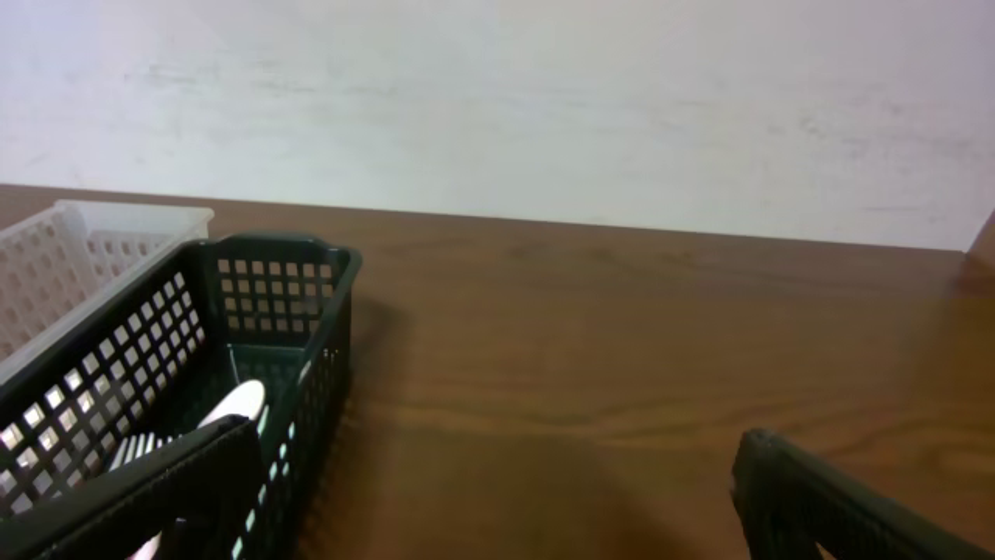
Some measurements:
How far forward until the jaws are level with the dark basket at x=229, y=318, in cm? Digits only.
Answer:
24.8
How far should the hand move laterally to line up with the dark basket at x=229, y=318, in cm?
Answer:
left: 19.4
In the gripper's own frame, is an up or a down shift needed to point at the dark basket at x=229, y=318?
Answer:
down
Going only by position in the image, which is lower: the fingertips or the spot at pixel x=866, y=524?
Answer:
the spot at pixel x=866, y=524
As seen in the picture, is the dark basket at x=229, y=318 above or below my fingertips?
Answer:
above
